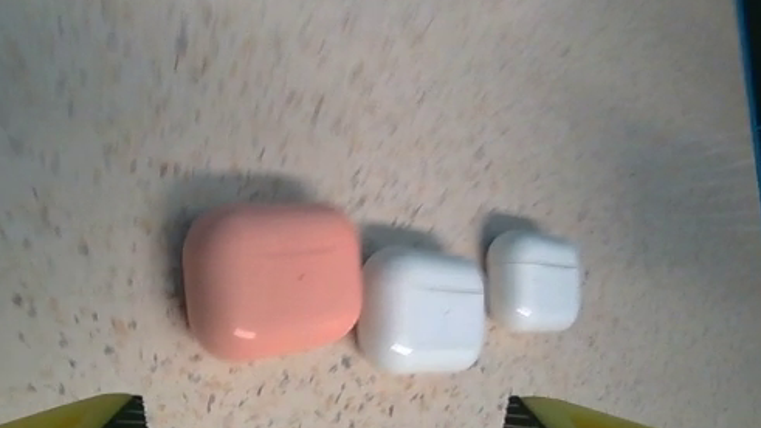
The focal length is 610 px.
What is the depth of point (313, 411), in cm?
19.8
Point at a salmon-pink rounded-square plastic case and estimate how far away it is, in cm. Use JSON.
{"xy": [273, 269], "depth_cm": 16.8}
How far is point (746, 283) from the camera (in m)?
0.536
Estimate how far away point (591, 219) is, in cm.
34.7
